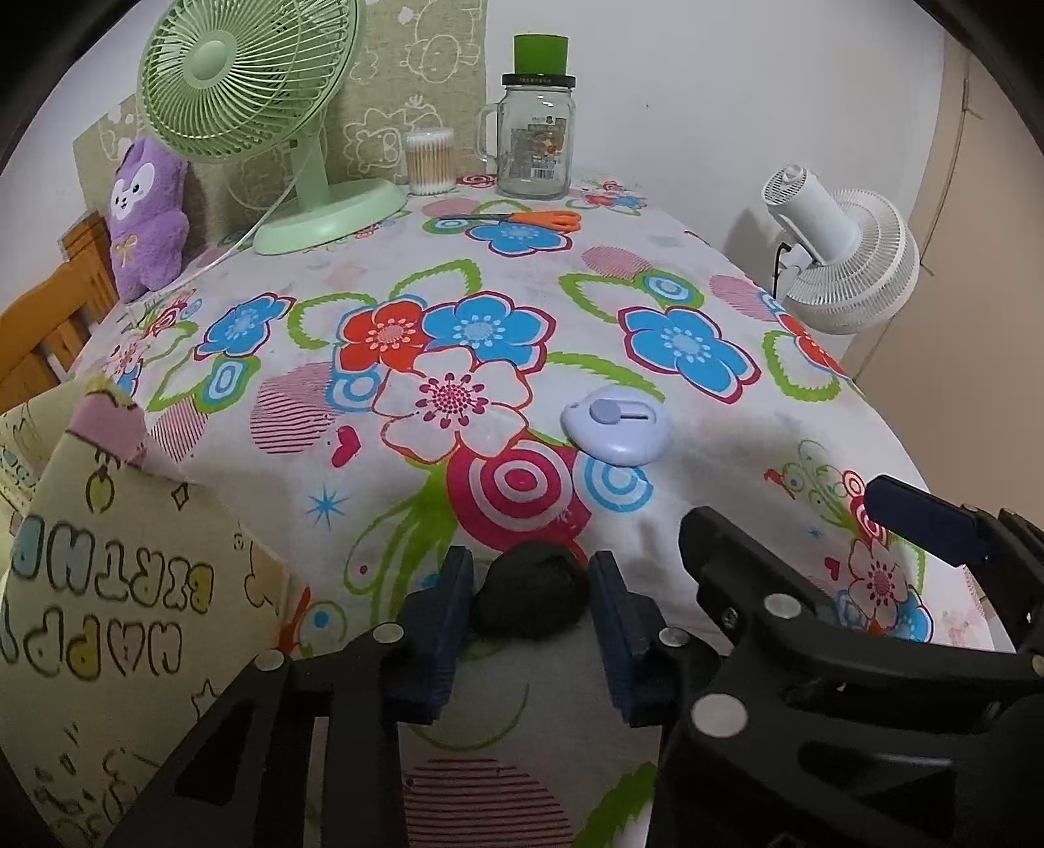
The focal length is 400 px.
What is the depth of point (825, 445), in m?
0.166
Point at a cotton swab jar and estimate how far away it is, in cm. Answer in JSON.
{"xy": [429, 164], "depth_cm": 34.8}
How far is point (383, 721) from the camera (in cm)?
5.2
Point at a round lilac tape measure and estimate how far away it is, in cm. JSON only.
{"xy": [617, 424], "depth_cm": 15.6}
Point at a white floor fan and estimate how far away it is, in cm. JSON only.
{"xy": [842, 261], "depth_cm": 42.2}
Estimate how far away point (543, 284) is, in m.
0.239
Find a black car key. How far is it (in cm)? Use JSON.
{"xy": [530, 597], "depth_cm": 11.4}
